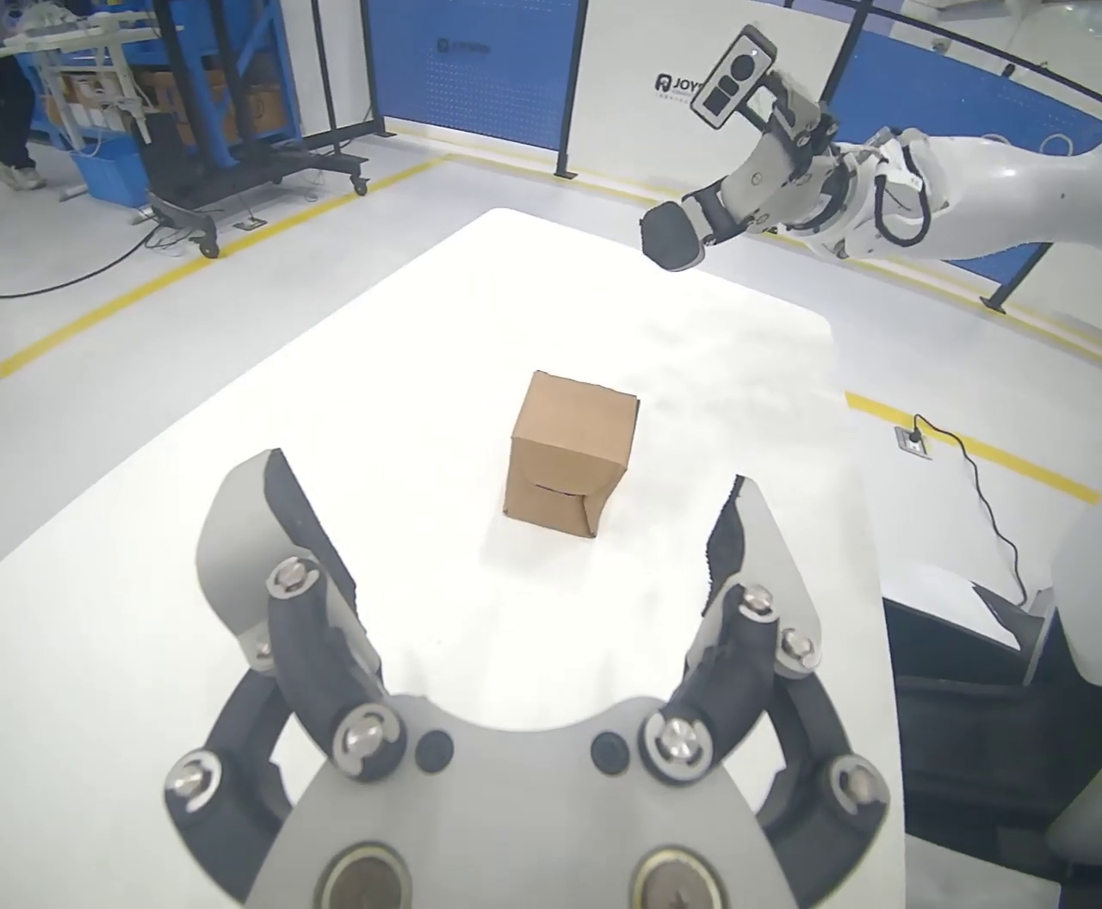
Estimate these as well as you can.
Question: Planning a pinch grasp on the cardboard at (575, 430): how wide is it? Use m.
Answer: roughly 0.075 meters

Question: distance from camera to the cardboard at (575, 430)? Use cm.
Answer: About 27.1 centimeters from the camera.

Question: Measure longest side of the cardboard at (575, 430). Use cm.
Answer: Approximately 11.1 centimeters.

